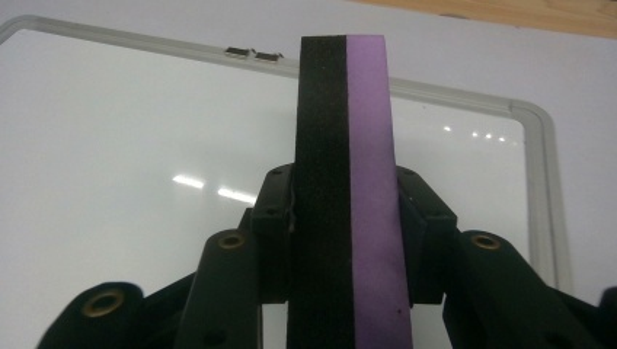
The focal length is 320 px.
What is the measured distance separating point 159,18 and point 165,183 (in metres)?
0.19

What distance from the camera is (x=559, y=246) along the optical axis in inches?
6.60

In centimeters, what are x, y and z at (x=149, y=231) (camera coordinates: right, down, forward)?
(-8.9, 3.2, 17.7)

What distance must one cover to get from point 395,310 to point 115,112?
0.23 m

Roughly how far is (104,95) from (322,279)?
23.6 centimetres

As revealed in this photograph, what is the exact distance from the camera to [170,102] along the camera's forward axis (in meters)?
0.23

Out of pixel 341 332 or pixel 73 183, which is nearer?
pixel 341 332

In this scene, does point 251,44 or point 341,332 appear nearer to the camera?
point 341,332

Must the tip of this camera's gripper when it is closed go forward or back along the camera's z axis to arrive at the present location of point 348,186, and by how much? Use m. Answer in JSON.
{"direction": "back", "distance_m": 0.022}

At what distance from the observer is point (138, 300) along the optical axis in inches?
2.27

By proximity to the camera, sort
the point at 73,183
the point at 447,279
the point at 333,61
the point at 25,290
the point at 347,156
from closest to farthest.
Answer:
the point at 447,279 < the point at 347,156 < the point at 333,61 < the point at 25,290 < the point at 73,183

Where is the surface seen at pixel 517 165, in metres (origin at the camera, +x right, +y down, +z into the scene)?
(0.126, -0.006, 0.189)

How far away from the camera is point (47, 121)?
22.4 centimetres

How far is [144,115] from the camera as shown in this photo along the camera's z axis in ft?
0.73

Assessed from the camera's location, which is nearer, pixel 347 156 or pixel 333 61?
pixel 347 156

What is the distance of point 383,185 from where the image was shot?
0.296ft

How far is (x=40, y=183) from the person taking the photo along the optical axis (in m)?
0.20

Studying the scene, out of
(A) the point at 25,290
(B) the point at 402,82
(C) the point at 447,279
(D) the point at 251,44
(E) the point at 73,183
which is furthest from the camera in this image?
(D) the point at 251,44

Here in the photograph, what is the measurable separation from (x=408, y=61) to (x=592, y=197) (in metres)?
0.15

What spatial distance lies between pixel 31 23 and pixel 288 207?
349mm

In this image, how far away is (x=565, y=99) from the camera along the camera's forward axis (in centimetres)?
22.4

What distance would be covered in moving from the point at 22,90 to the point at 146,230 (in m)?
0.17

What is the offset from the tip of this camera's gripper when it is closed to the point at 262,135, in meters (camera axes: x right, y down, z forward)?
(-0.039, -0.032, 0.095)

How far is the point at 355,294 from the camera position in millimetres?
77

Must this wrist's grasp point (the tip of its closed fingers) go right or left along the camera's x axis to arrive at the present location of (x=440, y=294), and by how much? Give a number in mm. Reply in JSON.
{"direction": "right", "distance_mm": 24}

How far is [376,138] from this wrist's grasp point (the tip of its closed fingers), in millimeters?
26

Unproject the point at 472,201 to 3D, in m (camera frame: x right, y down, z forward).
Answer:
(0.093, 0.015, 0.179)
